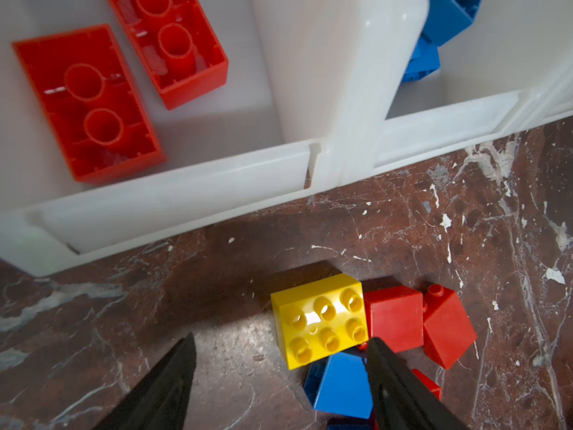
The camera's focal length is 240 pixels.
Is distance camera to the spot at pixel [514, 372] smaller than 500 millimetres?
yep
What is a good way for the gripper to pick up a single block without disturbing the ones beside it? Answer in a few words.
Grip opposite exposed sides, lift straight up
How far does the yellow lego at [321, 320] lie from the point of view of this shot? Report lengths in mm.
127 millimetres
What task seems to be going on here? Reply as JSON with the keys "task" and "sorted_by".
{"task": "sorting toy blocks into bins", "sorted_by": "colour"}
Of the spot at pixel [358, 97] and the spot at pixel [66, 326], which has the smaller depth?
the spot at pixel [358, 97]
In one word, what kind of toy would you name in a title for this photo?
Blocks
